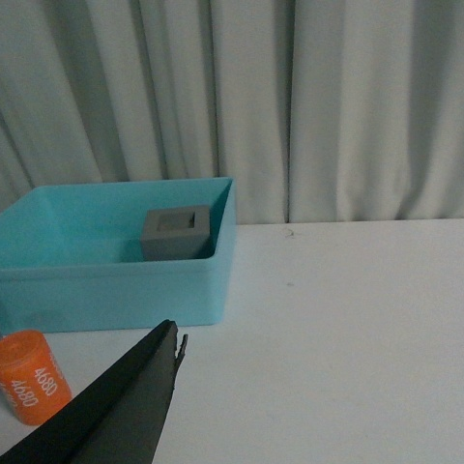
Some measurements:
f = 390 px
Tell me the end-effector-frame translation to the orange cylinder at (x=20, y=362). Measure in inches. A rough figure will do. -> Left 9 in / down 7 in / forward 6 in.
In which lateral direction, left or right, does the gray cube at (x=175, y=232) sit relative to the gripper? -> Left.
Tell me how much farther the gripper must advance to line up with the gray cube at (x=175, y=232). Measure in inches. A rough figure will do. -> About 14 in.
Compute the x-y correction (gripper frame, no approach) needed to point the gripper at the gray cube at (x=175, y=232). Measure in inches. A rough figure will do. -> Left 6 in / down 7 in.
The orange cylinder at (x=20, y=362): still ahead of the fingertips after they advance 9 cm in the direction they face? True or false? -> True.
